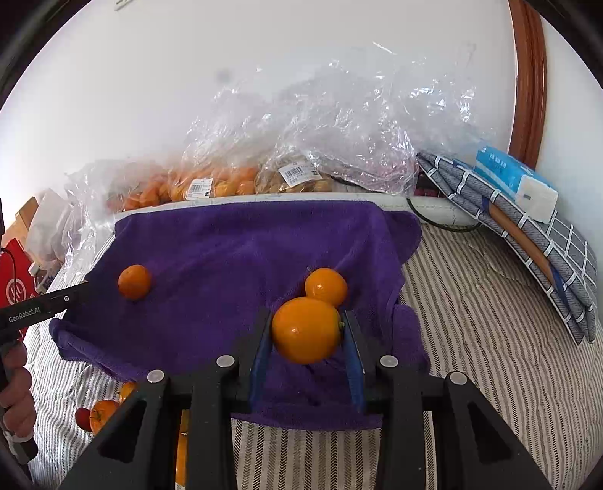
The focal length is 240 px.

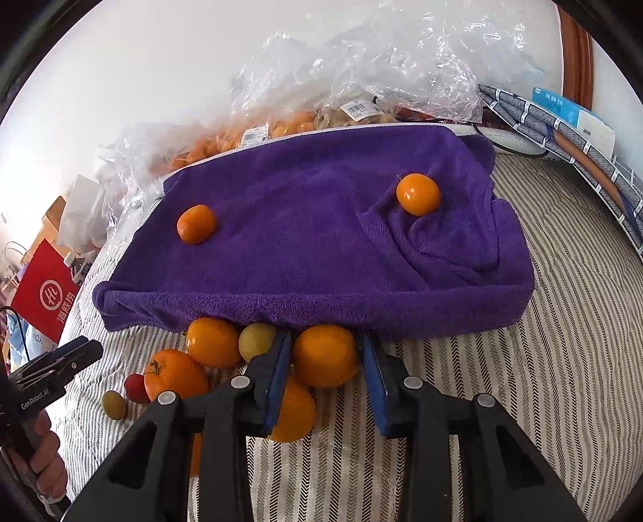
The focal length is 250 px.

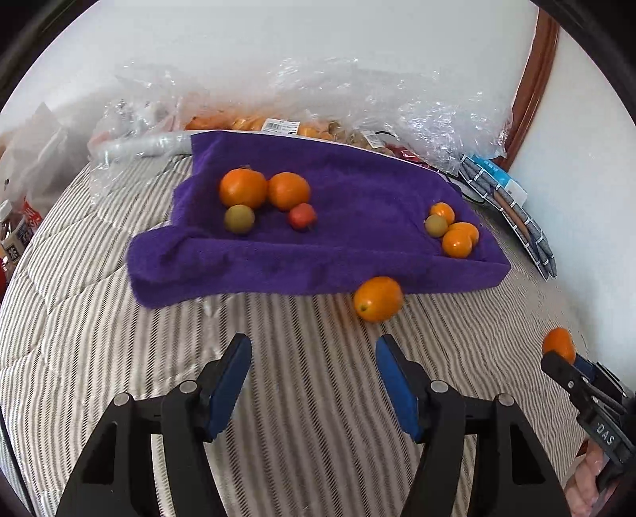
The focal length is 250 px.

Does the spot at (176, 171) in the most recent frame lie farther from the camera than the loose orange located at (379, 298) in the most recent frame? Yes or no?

yes

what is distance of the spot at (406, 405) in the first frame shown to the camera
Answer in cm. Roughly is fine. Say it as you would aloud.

five centimetres

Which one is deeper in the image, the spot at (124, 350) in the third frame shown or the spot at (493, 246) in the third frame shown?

the spot at (493, 246) in the third frame shown

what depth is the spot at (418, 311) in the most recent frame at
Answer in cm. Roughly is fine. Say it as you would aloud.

nineteen centimetres

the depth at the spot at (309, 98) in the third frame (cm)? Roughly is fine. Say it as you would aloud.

thirty-four centimetres

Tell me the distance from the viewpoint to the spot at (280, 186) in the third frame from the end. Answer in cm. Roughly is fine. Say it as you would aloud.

thirty centimetres

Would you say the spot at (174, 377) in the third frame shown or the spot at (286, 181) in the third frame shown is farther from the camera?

the spot at (286, 181) in the third frame shown

